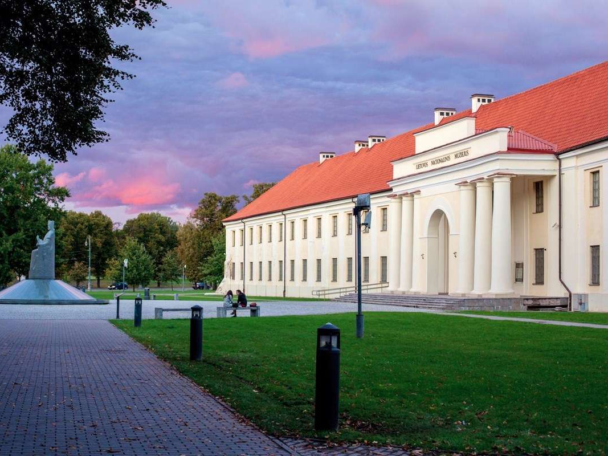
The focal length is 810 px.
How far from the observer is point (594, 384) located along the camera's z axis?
1217 cm

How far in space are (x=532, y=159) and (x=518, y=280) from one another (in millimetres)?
6787

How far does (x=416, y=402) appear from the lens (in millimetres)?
10715

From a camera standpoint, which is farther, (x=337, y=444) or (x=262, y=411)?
(x=262, y=411)

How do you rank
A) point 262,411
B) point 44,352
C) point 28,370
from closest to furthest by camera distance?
point 262,411 → point 28,370 → point 44,352

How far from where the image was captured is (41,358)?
1623 cm

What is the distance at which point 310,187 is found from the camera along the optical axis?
71451 mm

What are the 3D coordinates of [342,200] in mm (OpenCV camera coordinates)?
(2908, -2074, 61137)

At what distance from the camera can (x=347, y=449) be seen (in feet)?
26.3

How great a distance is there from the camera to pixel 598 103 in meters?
38.9

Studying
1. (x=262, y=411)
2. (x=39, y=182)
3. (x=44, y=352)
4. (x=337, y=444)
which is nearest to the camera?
(x=337, y=444)

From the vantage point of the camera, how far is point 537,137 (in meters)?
41.9

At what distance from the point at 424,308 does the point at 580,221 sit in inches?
330

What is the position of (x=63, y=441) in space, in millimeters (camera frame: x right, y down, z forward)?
(-2430, 2157, 8196)

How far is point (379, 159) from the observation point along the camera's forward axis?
6249 cm

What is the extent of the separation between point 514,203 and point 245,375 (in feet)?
104

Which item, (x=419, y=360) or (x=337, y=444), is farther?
(x=419, y=360)

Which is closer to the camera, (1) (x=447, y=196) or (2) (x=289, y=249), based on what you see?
(1) (x=447, y=196)

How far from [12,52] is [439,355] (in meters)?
9.99

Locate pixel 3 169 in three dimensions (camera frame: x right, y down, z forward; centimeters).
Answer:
(-2495, -490, 6731)

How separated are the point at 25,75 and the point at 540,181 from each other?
2994 cm

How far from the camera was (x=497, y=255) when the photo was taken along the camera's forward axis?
129ft

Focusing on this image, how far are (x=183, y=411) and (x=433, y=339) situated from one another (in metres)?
11.4
